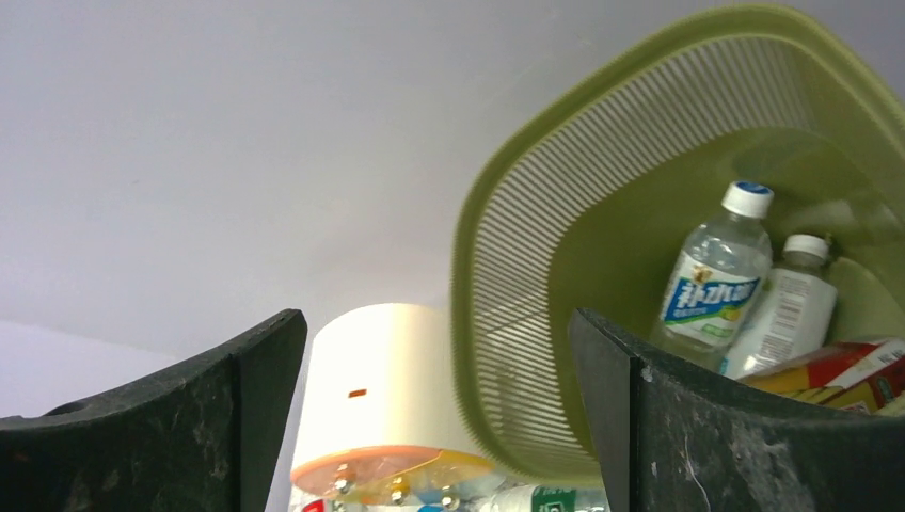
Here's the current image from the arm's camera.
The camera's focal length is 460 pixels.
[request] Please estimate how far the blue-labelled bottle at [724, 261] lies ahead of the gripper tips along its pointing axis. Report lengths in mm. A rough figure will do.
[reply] 150
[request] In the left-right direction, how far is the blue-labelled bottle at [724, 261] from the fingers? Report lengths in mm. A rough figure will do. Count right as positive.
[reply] 223
